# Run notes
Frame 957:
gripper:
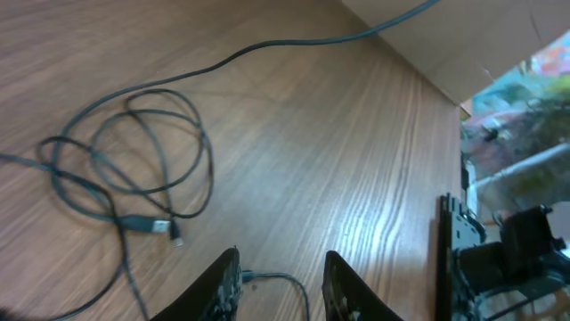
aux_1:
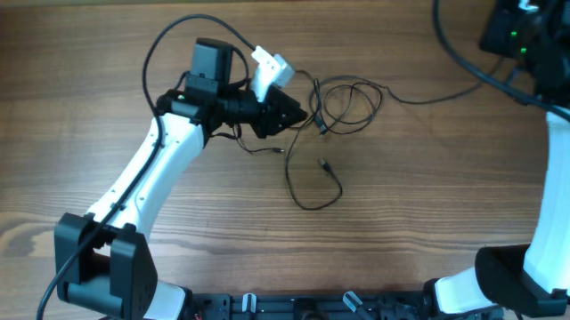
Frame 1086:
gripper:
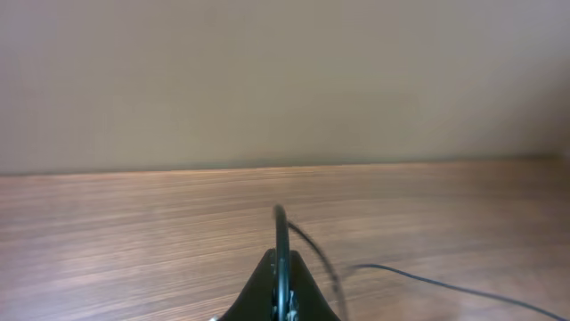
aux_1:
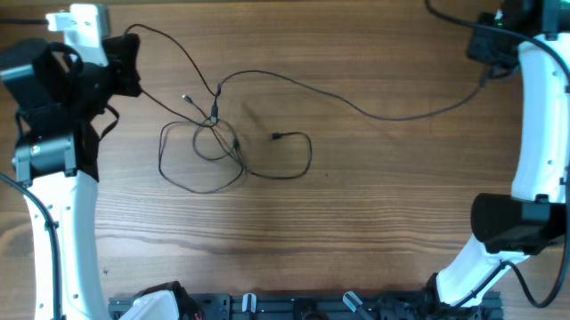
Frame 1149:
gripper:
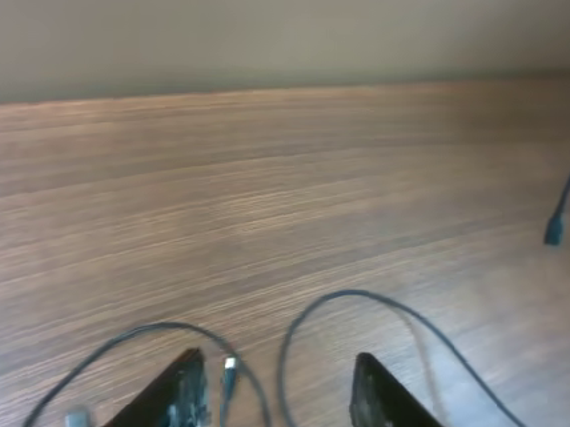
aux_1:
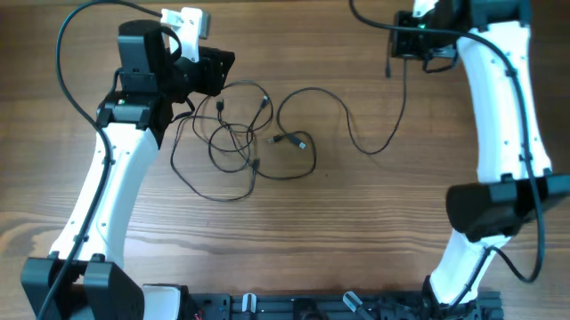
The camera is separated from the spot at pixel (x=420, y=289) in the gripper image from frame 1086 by 19 inches.
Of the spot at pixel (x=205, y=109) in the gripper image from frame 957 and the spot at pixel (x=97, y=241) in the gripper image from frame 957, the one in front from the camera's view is the spot at pixel (x=97, y=241) in the gripper image from frame 957.
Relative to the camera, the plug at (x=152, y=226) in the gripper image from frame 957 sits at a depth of 11 inches.
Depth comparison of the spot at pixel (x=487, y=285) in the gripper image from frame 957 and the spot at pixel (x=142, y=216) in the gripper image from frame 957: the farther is the spot at pixel (x=487, y=285) in the gripper image from frame 957.
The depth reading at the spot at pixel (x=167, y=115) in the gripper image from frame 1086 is 19 inches.
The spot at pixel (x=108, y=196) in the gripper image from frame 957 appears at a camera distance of 11 inches.
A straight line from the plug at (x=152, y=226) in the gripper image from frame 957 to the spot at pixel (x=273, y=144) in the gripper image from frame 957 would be 7 inches long.
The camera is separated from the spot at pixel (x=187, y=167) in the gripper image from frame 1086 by 22 inches.
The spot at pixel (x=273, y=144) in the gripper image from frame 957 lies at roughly 16 inches from the camera.
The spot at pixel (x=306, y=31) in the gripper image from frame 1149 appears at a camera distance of 19 inches.
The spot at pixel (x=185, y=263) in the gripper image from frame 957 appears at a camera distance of 11 inches.
